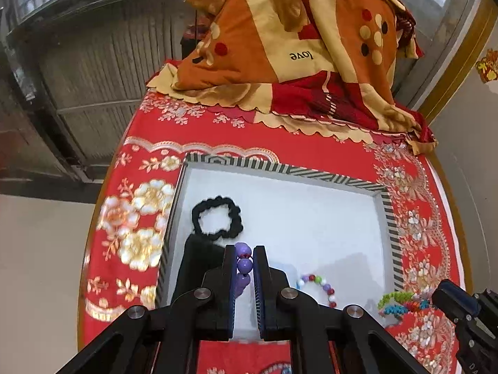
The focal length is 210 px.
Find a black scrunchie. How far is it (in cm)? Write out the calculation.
Location: (208, 204)
Endpoints: (192, 222), (239, 215)
Size in the image = √((239 - 192)² + (222 - 215)²) = 48 px
Real size ≈ 6.2 cm
Distance from the camera = focal length × real size / size in the image = 210 × 6.2 / 48 = 27.1 cm
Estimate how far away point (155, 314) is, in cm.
6.7
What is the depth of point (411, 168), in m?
0.405
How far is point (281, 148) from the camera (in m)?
0.360
